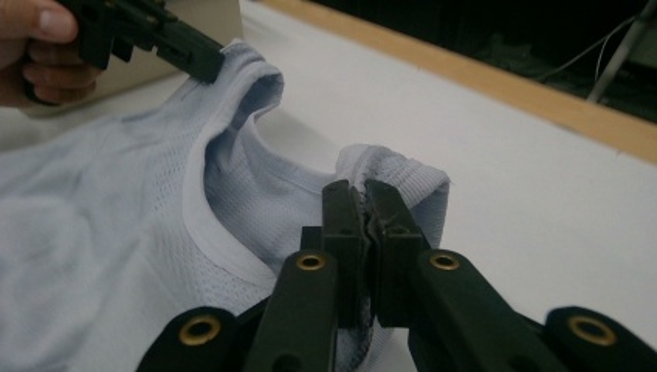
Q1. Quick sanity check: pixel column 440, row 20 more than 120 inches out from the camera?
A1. Nope

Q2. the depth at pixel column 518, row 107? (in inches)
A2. 13.9 inches, roughly.

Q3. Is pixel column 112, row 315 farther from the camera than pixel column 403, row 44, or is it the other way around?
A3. Pixel column 403, row 44 is the more distant one.

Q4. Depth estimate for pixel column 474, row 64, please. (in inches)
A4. Maybe 16.6 inches.

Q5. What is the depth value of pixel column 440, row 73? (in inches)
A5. Looks like 16.1 inches.

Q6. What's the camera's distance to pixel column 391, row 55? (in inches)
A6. Roughly 17.6 inches.

